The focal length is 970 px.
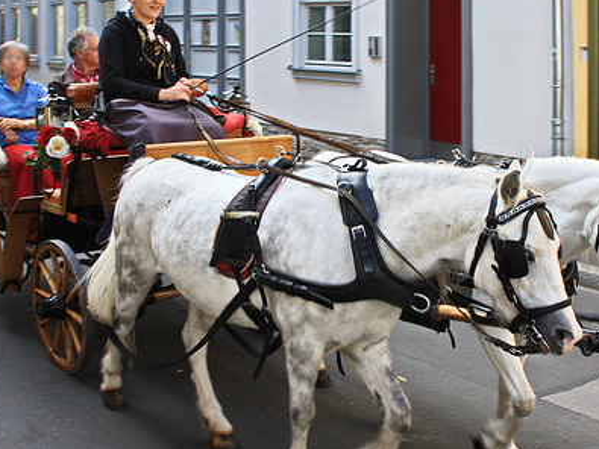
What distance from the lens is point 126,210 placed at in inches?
210

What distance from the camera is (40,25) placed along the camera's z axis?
27.5 metres

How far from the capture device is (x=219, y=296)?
15.7 ft

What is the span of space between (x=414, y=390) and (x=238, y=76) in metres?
12.0

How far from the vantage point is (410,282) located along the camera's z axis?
4.02m

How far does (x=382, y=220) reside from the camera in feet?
13.4

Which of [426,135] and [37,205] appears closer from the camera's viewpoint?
[37,205]

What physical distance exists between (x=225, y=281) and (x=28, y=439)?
1.36 metres

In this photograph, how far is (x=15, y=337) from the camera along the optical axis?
263 inches

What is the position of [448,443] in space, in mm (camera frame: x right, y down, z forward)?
(763, 1126, 4959)

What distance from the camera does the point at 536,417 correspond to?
5309 millimetres

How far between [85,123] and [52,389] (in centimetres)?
172

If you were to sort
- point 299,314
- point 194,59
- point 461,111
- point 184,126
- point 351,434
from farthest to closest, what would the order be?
point 194,59
point 461,111
point 184,126
point 351,434
point 299,314

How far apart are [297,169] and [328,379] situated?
65.1 inches

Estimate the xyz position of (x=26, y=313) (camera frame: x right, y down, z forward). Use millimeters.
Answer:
(-1987, 646, 7242)

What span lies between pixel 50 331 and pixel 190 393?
3.95 ft

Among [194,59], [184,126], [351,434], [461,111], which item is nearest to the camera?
[351,434]

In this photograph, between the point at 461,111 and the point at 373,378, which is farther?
the point at 461,111

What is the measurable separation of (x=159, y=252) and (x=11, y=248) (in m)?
2.08

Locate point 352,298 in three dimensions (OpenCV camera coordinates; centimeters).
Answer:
(22, 31, 405)

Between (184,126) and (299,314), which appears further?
(184,126)

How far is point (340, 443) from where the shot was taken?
16.4 ft

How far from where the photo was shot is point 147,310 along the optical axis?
24.4 feet
